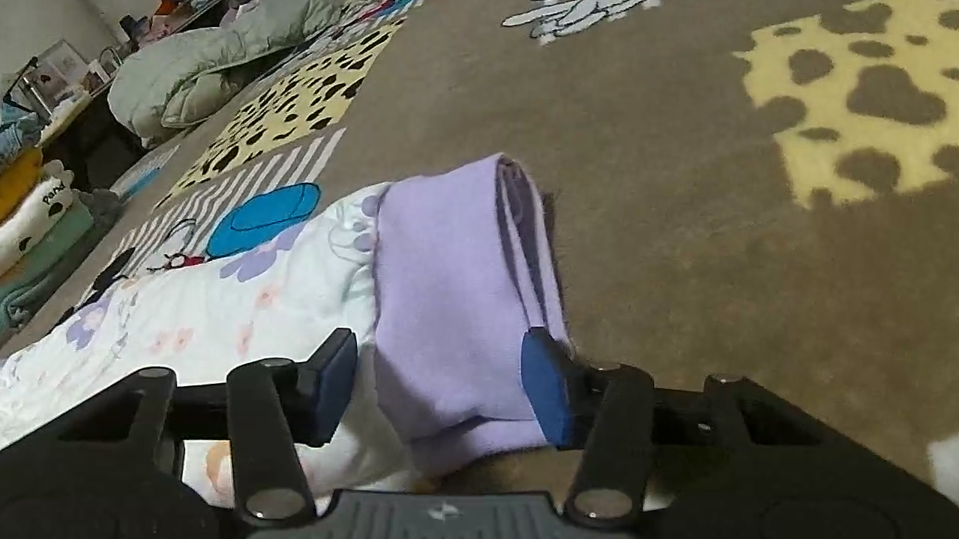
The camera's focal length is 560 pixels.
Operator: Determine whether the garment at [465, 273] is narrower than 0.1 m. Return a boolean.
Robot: true
